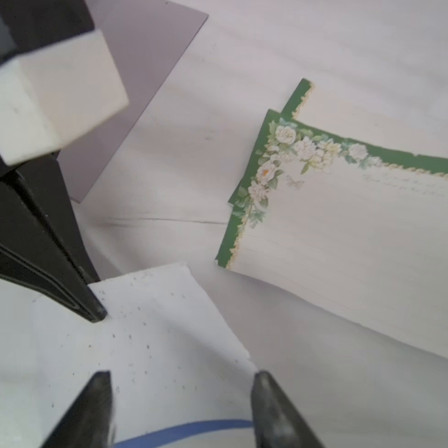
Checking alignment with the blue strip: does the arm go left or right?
The blue strip? left.
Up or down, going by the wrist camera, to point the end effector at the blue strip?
That's a move down.
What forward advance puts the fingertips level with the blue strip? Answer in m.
That'd be 0.030 metres.
